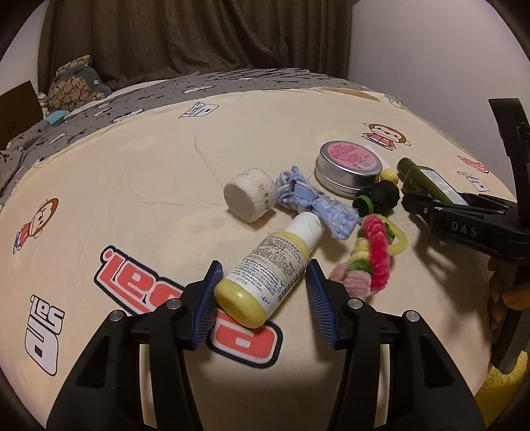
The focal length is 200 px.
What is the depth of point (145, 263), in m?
0.123
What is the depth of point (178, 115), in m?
0.333
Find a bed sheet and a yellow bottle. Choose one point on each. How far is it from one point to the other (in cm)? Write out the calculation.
Bed sheet: at (149, 172), depth ≈ 20.2 cm
Yellow bottle: at (270, 269), depth ≈ 9.8 cm
Difference across the image ≈ 15.3 cm
Depth difference = 20.2 − 9.8 = 10.4 cm
Straight-line distance = √(difference across the image² + depth difference²) = √(15.3² + 10.4²) = 18.5 cm
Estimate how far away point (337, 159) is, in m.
0.174
